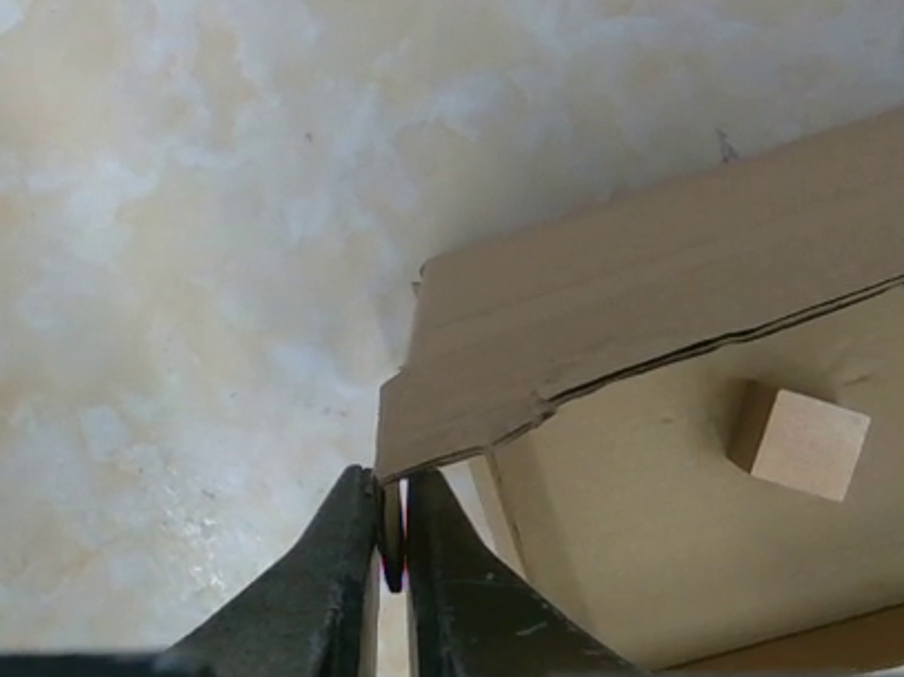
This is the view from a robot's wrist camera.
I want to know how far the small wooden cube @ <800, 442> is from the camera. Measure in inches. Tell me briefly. The estimated depth of the small wooden cube @ <800, 442> from the camera is 10 in.
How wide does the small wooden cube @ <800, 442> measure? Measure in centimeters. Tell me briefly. The small wooden cube @ <800, 442> is roughly 3 cm across.
